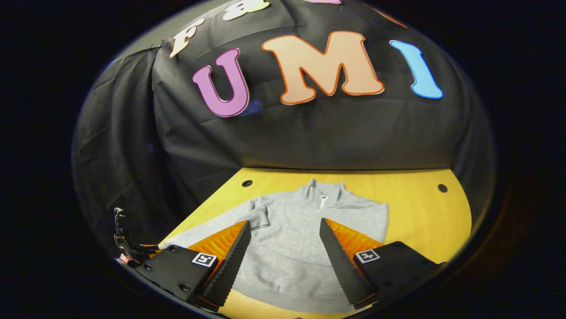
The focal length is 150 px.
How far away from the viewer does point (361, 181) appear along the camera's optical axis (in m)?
0.471

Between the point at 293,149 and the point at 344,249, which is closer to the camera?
the point at 344,249

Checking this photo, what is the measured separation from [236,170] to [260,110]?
0.398 m

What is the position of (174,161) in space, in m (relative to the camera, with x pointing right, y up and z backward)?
(-0.655, 0.017, -0.675)

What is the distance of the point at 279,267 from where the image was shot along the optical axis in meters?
0.242

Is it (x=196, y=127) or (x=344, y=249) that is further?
(x=196, y=127)

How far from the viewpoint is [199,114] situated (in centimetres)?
54.3

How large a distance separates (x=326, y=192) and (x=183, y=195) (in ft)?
2.951

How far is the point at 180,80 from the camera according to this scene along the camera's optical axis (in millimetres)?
434

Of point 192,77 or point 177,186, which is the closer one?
point 192,77

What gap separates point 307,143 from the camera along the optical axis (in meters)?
0.526

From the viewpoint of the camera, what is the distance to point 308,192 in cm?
48.1

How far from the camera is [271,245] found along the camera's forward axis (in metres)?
0.322

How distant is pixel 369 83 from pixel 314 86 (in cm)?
19.7

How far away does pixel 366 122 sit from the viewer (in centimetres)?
41.2

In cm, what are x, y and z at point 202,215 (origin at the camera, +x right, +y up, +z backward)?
(-32.5, -23.6, -47.2)

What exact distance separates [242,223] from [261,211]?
31.7 cm

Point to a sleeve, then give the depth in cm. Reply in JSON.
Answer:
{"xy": [208, 230], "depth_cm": 39.2}
